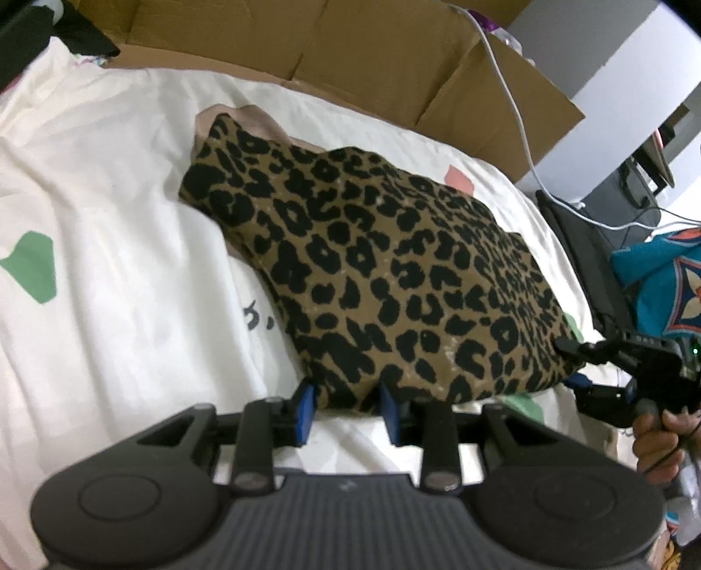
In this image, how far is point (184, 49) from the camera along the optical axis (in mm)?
347

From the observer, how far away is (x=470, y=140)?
52.9 cm

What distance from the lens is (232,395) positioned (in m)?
0.147

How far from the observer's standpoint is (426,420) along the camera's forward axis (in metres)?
0.091

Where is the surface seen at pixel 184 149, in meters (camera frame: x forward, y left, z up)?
(0.209, 0.127, 0.122)

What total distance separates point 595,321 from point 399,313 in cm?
43.3

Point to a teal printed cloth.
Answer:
(657, 280)

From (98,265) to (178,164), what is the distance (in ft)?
0.333

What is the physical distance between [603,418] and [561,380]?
2.98 inches

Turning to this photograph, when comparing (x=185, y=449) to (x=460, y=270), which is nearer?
(x=185, y=449)

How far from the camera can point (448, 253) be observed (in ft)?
0.753

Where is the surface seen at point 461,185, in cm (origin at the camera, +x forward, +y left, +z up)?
(41.4, -15.5, 16.9)

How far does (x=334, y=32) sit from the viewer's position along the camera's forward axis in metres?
0.369

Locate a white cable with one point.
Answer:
(519, 122)

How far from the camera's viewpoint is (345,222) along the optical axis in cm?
21.8

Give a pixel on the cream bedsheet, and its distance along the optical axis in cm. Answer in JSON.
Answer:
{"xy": [109, 228], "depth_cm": 15.4}

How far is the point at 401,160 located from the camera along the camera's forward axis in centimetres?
36.4

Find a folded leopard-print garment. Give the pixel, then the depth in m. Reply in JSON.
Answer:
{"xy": [386, 272], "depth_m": 0.208}

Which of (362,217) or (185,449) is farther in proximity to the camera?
(362,217)

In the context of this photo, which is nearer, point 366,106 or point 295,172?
point 295,172

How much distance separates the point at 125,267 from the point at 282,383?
0.109 metres
